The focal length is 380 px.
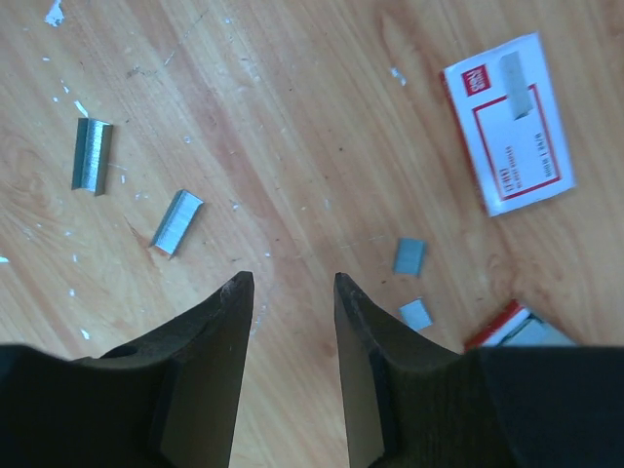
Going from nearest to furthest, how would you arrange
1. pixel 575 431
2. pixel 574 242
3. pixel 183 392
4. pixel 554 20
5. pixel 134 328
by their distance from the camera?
pixel 575 431
pixel 183 392
pixel 554 20
pixel 574 242
pixel 134 328

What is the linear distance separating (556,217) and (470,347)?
0.08 metres

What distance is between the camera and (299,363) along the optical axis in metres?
0.21

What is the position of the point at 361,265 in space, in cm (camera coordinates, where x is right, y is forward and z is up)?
(2.7, 19.5, -1.8)

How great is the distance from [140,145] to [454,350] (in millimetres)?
194

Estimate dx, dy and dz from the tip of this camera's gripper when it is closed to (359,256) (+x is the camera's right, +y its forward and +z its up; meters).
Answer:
(0.032, 0.045, 0.007)

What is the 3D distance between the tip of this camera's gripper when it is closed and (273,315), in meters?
0.06

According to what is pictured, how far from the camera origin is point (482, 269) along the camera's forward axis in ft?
0.62

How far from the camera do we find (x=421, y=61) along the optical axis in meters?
0.17

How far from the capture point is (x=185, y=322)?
93 millimetres

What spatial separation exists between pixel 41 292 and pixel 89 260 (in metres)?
0.04

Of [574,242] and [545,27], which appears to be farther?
[574,242]

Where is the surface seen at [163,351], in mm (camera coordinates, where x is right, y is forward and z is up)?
(-28, 73, -23)

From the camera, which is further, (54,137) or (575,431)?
(54,137)

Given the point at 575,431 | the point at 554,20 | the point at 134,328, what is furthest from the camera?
the point at 134,328

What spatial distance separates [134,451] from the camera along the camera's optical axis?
2.20 inches

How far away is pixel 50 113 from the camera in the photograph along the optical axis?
186 millimetres

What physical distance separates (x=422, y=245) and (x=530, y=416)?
0.537 ft

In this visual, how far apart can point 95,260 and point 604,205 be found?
259 mm

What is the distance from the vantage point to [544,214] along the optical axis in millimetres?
181

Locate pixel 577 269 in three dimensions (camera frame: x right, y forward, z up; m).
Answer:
(0.134, 0.187, -0.019)

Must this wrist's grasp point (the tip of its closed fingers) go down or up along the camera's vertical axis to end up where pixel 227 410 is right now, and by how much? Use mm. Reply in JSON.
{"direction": "down", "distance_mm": 29}

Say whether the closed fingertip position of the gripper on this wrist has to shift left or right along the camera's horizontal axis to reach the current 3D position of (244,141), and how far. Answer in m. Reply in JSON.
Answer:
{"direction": "left", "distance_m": 0.025}

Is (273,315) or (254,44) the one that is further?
(273,315)

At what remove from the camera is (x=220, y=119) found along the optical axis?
0.592ft

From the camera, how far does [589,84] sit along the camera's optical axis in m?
0.17

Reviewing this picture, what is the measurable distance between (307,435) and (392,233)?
133mm
